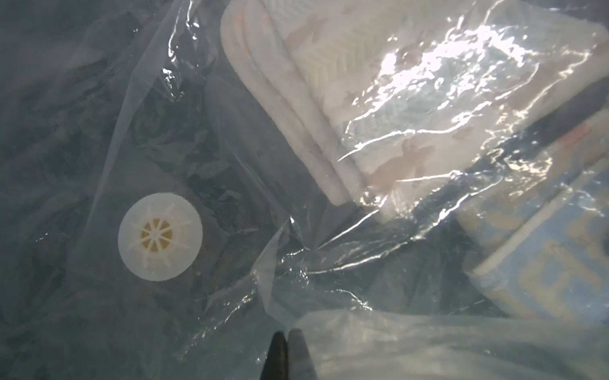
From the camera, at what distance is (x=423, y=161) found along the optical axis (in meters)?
0.135

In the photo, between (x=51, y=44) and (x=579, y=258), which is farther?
(x=51, y=44)

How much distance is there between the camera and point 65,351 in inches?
5.89

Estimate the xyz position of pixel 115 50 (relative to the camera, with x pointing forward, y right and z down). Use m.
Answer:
(0.191, -0.137, -0.094)

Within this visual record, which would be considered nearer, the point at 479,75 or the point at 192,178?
the point at 479,75

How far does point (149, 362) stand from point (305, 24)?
0.207 m

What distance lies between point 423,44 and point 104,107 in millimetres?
202

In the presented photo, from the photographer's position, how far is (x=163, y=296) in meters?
0.164

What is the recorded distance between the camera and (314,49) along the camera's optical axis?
15.0cm

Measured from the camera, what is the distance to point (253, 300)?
6.69 inches

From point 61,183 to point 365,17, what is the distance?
8.16 inches

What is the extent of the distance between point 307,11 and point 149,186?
0.459 ft

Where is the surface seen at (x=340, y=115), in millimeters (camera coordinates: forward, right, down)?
(143, 18, -36)

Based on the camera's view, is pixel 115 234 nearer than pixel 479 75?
No

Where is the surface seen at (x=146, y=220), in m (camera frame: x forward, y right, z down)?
(0.170, -0.103, 0.019)

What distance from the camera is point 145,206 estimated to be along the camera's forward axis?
0.171m

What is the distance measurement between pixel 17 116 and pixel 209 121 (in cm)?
13.1

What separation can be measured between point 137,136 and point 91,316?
112mm

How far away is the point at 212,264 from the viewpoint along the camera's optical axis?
0.561 feet

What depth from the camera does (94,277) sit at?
160 millimetres

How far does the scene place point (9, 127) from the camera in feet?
0.560
